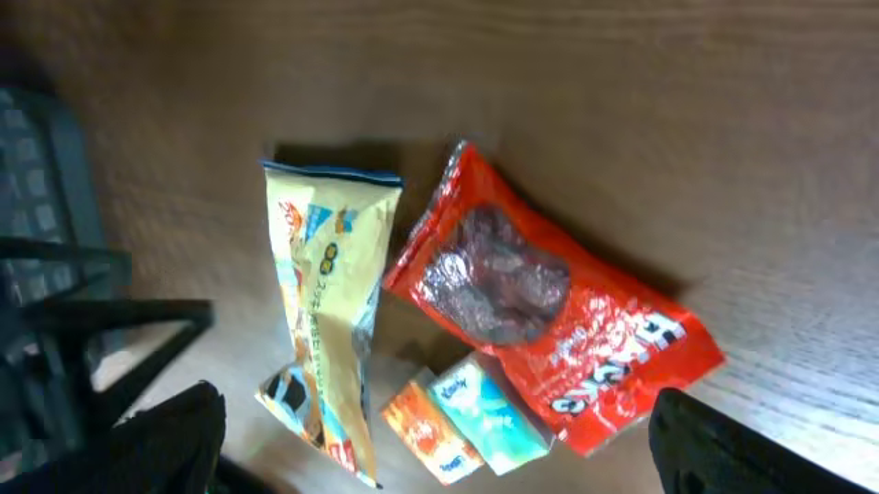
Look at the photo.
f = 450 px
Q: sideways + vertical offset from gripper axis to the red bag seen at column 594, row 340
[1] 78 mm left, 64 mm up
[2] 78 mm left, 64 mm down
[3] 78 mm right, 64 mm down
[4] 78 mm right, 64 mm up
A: 3
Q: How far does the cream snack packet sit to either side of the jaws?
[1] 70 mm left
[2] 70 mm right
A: 1
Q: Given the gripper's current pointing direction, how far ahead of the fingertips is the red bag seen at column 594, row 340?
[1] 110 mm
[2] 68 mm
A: 1
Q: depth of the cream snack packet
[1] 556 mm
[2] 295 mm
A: 2
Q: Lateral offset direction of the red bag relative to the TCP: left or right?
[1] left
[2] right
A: 2
